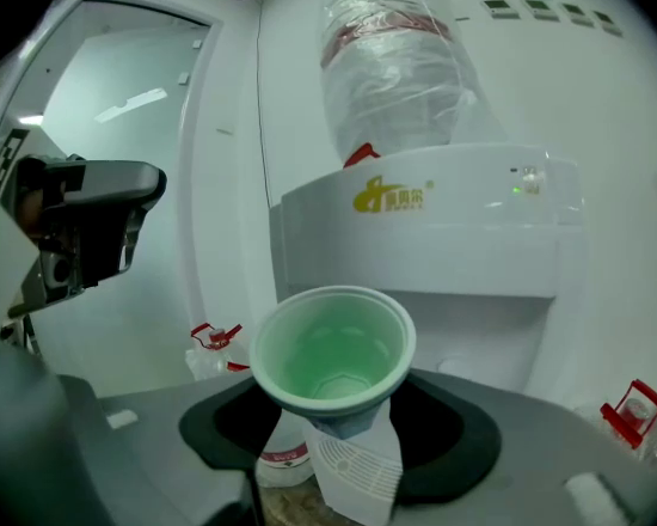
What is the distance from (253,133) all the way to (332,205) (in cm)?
82.0

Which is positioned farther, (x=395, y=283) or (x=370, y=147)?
(x=370, y=147)

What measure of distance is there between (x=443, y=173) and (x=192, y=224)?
871mm

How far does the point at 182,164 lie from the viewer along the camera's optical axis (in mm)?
617

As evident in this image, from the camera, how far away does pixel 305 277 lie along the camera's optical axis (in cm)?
18.7

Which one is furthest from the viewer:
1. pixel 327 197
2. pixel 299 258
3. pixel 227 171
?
pixel 227 171

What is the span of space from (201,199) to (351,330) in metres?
0.89

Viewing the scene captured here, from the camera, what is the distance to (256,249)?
0.74 metres

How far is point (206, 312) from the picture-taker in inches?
26.99

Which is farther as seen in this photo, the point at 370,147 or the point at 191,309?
the point at 191,309

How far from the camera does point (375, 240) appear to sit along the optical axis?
0.450 feet

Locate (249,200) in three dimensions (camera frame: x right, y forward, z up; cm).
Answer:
(-34.8, 74.2, 27.9)

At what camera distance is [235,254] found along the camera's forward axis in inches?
31.60

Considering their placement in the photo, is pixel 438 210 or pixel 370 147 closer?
pixel 438 210

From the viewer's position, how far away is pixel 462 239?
102mm

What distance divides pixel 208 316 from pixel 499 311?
90.7 centimetres

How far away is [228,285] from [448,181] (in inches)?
34.29

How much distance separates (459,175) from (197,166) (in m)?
0.96

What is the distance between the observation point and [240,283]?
0.81m

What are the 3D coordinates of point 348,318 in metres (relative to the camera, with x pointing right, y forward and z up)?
(0.011, 0.094, -0.030)

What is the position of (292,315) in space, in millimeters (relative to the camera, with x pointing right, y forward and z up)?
(-20, 92, -27)

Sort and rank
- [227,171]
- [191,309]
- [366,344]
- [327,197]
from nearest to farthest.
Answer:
1. [366,344]
2. [327,197]
3. [191,309]
4. [227,171]

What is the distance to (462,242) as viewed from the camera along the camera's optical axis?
10.2 cm
